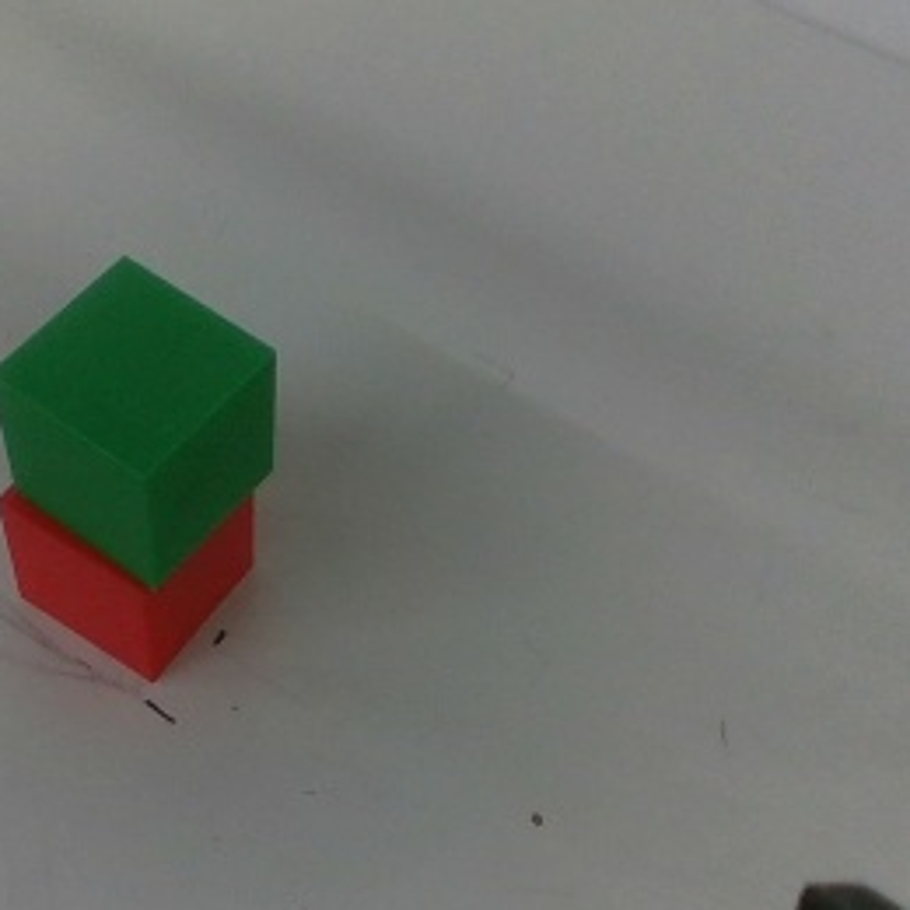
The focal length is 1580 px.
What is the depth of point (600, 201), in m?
0.552
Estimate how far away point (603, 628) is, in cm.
45.4
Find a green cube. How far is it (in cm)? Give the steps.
Position in the image: (134, 393)
Endpoints: (44, 326), (236, 504)
Size in pixels = √((236 − 44)² + (504 − 326)²) = 262 px
Real size ≈ 6.7 cm
Distance from the camera = focal length × real size / size in pixels = 1580 × 6.7 / 262 = 40.4 cm
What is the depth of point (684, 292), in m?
0.527
